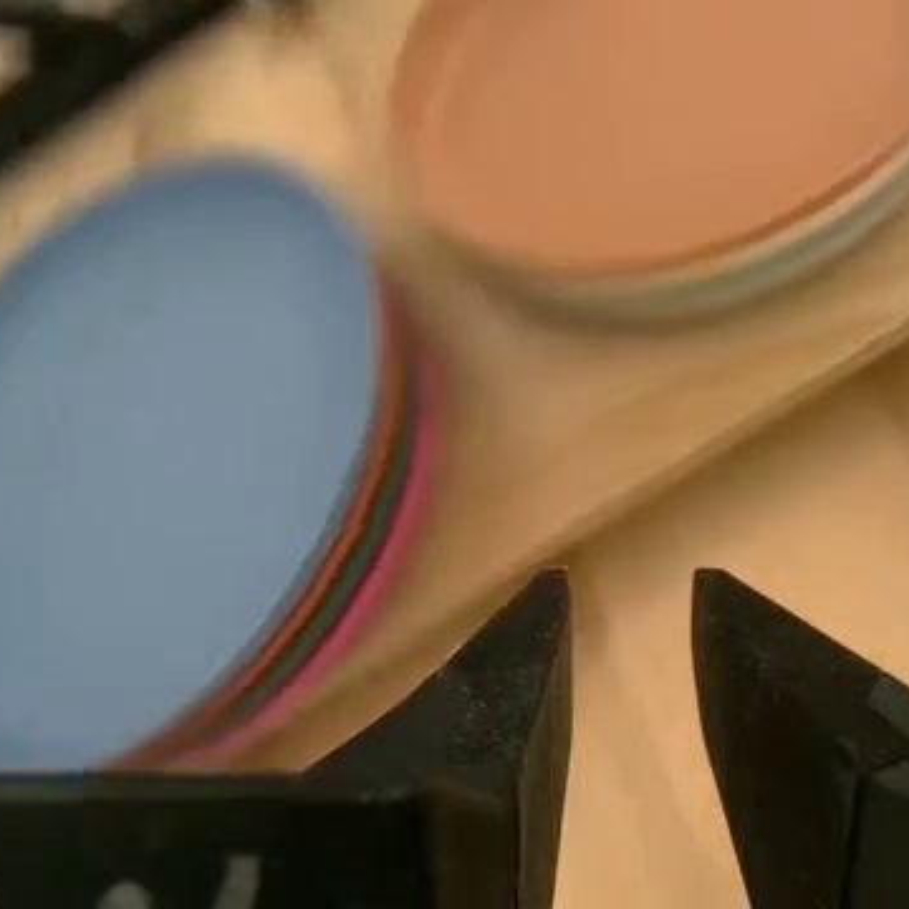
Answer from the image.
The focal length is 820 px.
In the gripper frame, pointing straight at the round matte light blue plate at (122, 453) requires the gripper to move down.
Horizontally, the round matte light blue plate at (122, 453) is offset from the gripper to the left.
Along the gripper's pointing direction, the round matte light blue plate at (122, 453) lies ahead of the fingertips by 14 cm.
